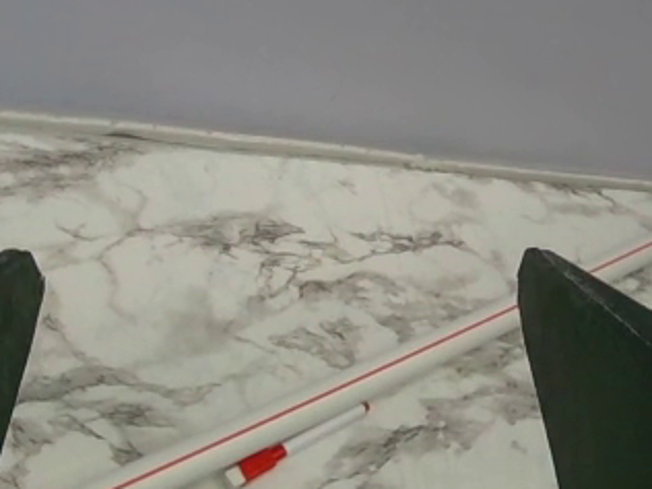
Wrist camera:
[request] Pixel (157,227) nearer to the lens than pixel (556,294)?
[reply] no
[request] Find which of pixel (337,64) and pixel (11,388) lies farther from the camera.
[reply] pixel (337,64)
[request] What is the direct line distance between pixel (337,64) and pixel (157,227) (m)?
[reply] 0.184 m
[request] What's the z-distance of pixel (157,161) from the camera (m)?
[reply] 0.624 m
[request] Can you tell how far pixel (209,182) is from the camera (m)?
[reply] 0.631 m
